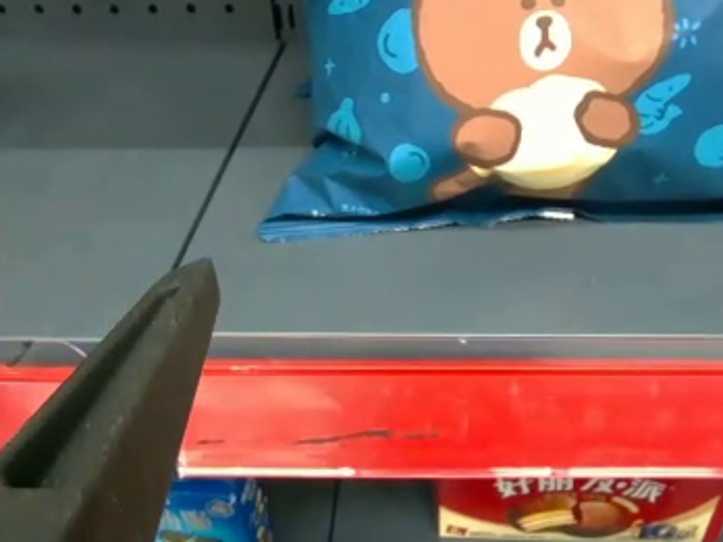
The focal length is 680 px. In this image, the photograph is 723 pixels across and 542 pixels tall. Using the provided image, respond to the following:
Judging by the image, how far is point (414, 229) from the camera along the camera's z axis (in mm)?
284

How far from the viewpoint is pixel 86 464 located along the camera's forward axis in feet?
0.269

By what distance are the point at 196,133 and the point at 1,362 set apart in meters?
0.163

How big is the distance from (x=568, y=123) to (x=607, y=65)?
0.087 feet

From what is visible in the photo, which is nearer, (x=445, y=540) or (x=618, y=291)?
(x=618, y=291)

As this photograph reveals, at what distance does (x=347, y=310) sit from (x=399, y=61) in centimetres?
9.7

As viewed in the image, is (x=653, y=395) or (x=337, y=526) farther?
(x=337, y=526)

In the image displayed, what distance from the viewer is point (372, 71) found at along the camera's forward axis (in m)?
0.266

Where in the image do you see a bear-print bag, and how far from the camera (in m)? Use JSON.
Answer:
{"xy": [524, 75], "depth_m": 0.261}

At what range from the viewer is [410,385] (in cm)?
23.1

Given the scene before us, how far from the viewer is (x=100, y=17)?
481 mm

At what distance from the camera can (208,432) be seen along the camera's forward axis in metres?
0.249

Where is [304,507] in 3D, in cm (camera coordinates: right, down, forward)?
(-5.4, 23.0, 65.6)

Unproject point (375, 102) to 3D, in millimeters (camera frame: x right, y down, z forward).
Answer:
(6, -65, 268)

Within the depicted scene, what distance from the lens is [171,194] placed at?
0.320m

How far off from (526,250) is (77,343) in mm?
168

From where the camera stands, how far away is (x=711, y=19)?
247 millimetres

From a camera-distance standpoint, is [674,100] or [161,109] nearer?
[674,100]
